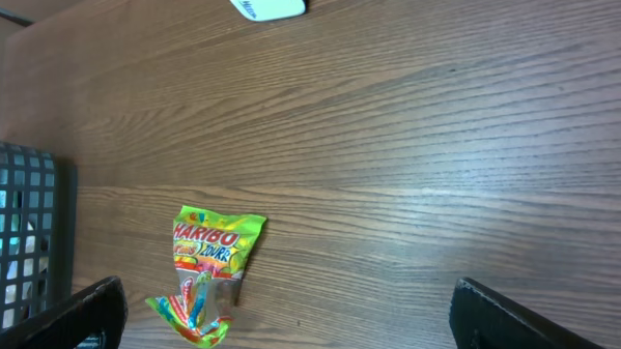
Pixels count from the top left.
How far ahead of your fingertips is the packet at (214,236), counting only the way the gripper faces?
26.3 centimeters

quick check: the packet left or right of the tool tip
Left

